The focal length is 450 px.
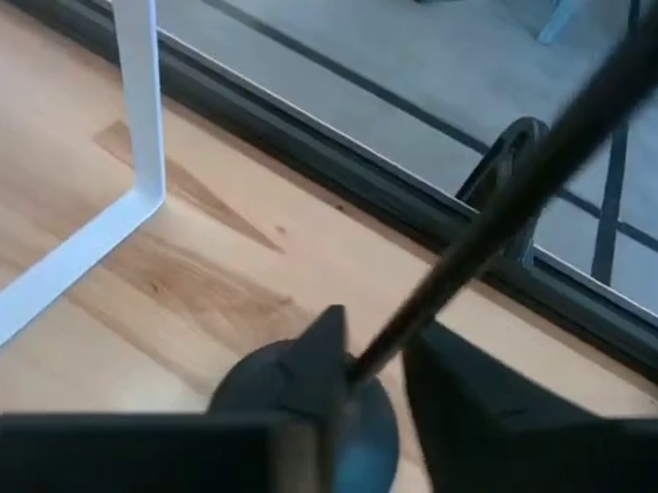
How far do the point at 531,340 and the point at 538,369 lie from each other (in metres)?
0.01

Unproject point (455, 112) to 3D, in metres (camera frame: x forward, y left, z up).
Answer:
(1.782, -0.507, 0.535)

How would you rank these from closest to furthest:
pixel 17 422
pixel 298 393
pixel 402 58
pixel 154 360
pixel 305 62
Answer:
pixel 17 422 → pixel 298 393 → pixel 154 360 → pixel 305 62 → pixel 402 58

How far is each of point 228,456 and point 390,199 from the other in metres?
0.19

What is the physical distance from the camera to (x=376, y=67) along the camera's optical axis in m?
1.82

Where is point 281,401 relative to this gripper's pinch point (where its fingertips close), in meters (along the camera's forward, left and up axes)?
(-0.048, 0.018, -0.003)

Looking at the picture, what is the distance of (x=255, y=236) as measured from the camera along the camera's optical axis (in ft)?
0.66

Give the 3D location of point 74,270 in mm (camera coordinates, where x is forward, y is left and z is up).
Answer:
(168, 96, -9)

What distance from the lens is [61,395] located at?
14.4 centimetres

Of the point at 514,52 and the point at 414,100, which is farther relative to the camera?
the point at 514,52

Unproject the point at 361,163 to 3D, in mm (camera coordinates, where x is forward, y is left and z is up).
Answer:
(226, -16, 42)

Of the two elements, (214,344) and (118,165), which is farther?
(118,165)

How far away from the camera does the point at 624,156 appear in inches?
74.08

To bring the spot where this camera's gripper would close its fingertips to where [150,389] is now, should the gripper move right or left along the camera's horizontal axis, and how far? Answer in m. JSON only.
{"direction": "left", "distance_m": 0.072}

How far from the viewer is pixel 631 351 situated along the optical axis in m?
0.21

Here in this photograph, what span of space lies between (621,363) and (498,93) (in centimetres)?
197.5

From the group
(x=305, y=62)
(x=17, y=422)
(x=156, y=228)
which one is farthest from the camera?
(x=305, y=62)

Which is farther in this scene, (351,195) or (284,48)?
(284,48)

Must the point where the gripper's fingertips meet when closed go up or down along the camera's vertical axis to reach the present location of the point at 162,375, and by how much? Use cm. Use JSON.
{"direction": "down", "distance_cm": 2.6}

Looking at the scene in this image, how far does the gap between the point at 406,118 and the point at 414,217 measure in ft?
5.10

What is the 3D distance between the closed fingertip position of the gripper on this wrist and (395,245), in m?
0.11

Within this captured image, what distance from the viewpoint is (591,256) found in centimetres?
145.4

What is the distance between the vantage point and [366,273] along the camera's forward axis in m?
0.20

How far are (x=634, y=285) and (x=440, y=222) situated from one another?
1.53 meters

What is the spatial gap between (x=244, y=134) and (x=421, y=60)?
6.327 feet

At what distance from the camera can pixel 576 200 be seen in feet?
5.30

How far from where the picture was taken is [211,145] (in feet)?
0.73
